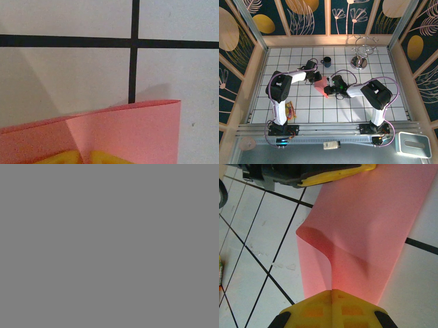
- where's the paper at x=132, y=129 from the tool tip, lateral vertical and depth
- It needs 0.02 m to the right, 0.01 m up and 0.01 m forward.
